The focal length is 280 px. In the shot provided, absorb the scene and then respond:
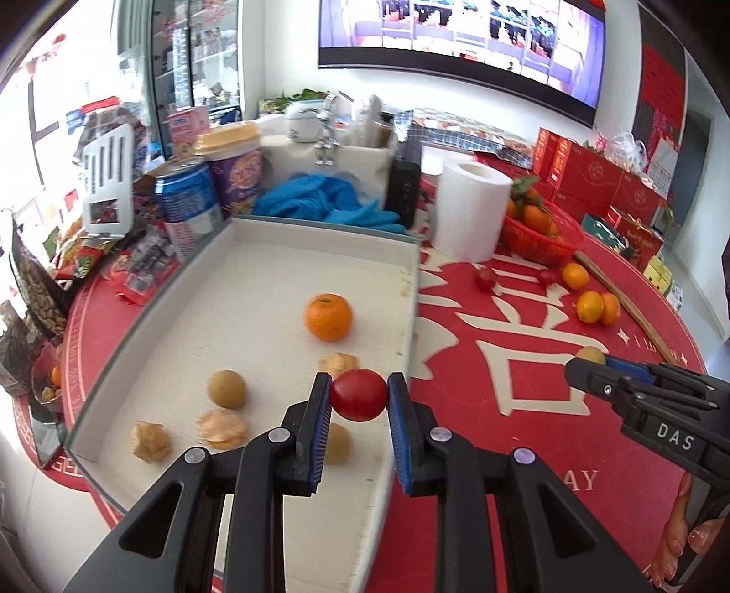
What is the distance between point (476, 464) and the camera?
0.062m

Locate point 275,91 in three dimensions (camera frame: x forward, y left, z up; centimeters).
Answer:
(150.3, 59.7, 158.2)

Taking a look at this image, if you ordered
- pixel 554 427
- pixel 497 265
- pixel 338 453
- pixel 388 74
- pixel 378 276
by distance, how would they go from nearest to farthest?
pixel 338 453
pixel 554 427
pixel 378 276
pixel 497 265
pixel 388 74

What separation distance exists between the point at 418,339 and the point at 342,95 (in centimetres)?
183.3

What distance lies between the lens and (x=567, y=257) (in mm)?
285

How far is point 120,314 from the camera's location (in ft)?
0.732

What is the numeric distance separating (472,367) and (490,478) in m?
0.150

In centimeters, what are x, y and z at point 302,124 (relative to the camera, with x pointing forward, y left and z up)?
(25.6, 6.2, 20.7)

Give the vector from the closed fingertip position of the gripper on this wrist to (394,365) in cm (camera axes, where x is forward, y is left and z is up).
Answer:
(7.1, -2.7, -0.4)

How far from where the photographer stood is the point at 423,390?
189 millimetres

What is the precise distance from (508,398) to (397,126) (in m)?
1.617

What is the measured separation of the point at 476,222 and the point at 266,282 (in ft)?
0.717

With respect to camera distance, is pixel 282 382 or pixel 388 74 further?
pixel 388 74

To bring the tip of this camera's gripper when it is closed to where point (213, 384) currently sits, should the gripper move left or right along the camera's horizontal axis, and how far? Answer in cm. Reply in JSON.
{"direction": "left", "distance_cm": 9.1}

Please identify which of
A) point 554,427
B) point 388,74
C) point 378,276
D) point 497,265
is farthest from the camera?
point 388,74

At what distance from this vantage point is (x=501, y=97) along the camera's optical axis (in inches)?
49.01

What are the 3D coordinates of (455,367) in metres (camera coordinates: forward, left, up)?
(0.203, -0.074, -0.043)

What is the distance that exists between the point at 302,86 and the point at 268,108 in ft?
0.913

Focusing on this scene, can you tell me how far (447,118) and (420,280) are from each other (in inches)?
62.95

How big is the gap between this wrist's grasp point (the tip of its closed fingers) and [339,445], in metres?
0.040

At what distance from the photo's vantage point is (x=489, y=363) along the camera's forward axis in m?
0.205

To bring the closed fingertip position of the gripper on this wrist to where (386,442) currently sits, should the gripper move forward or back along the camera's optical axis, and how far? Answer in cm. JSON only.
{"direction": "forward", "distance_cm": 3.0}

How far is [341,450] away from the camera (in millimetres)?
139

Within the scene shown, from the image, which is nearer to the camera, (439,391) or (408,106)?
(439,391)

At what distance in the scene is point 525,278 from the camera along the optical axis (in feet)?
0.937

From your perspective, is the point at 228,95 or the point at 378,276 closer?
the point at 378,276

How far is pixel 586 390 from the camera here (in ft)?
0.406
